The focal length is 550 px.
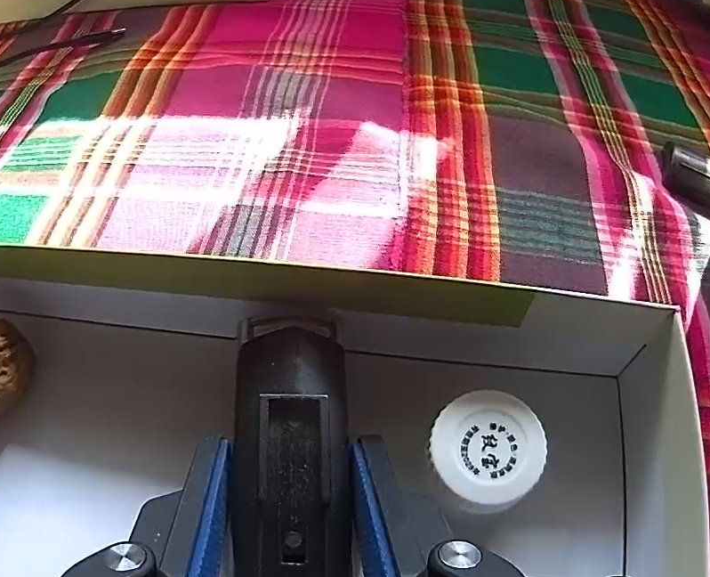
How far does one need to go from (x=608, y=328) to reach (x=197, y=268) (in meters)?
0.096

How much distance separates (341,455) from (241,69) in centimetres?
17.7

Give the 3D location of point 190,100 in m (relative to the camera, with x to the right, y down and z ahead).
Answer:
(-0.065, -0.078, 0.207)

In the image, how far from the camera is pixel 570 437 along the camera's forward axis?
12.9 centimetres

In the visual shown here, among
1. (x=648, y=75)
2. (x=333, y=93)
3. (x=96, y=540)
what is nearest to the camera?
(x=96, y=540)

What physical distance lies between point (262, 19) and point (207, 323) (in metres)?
0.182

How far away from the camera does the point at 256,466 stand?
104mm

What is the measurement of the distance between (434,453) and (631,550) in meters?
0.060

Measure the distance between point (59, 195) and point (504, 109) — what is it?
17.4 centimetres

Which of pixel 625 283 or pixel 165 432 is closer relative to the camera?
pixel 165 432

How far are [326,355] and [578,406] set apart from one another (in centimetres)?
6.8

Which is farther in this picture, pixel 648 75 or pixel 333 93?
pixel 648 75

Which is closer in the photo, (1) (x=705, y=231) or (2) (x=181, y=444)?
(2) (x=181, y=444)

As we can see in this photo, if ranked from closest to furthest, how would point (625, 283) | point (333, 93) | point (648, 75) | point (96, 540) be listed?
1. point (96, 540)
2. point (625, 283)
3. point (333, 93)
4. point (648, 75)

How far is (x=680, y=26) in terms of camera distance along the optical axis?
273mm

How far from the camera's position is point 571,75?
22.8 cm

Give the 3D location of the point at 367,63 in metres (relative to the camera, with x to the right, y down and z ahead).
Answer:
(0.007, -0.097, 0.224)

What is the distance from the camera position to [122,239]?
166mm

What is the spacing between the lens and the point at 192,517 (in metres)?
0.085

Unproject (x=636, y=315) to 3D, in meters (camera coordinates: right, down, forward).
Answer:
(0.065, 0.005, 0.114)

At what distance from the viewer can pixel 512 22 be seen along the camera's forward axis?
25.4 cm

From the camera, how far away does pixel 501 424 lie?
0.369 feet

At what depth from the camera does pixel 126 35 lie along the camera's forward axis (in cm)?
24.5
